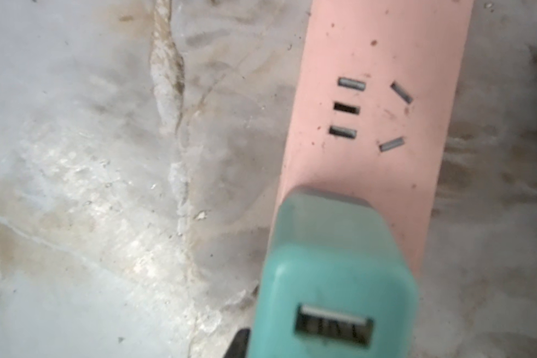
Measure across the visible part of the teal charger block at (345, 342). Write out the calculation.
Actual size ≈ 2.6 cm
Edges: (253, 324), (407, 355)
Size in the image = √((407 − 253)² + (355 − 324)²) = 157 px
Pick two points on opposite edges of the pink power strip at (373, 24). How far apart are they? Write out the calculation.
Actual size ≈ 4.3 cm
Edges: (311, 13), (464, 42)
Size in the image = √((464 − 311)² + (42 − 13)²) = 156 px
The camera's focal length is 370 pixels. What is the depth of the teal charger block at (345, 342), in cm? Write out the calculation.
Depth = focal length × actual size ÷ size in the image = 370 × 2.6 ÷ 157 = 6.1 cm
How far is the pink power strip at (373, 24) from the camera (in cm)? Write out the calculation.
Depth = focal length × actual size ÷ size in the image = 370 × 4.3 ÷ 156 = 10.2 cm
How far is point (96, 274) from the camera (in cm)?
12.4
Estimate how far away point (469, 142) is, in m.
0.140
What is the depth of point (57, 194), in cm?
12.1
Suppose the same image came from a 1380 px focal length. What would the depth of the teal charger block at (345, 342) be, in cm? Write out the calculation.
Depth = focal length × actual size ÷ size in the image = 1380 × 2.6 ÷ 157 = 22.9 cm
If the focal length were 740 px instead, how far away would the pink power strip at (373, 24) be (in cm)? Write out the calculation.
Depth = focal length × actual size ÷ size in the image = 740 × 4.3 ÷ 156 = 20.4 cm
